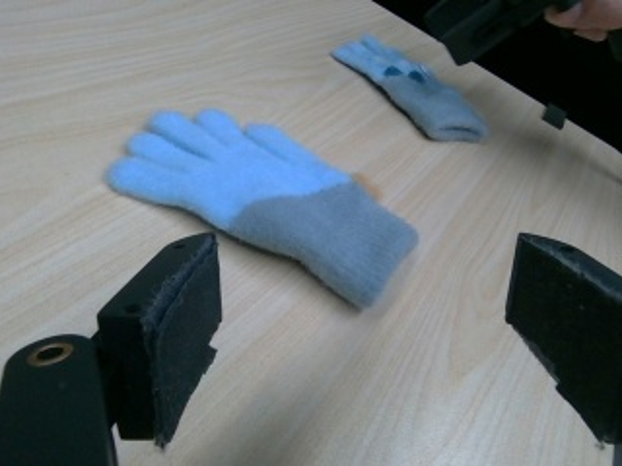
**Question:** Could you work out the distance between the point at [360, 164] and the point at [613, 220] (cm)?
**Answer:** About 19.9 cm, straight-line.

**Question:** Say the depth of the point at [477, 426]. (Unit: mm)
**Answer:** Its depth is about 153 mm.

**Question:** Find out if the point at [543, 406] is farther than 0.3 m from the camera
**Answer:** No.

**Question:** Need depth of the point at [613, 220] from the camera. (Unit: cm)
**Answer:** About 29.5 cm from the camera.

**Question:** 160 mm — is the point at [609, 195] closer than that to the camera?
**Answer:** No.

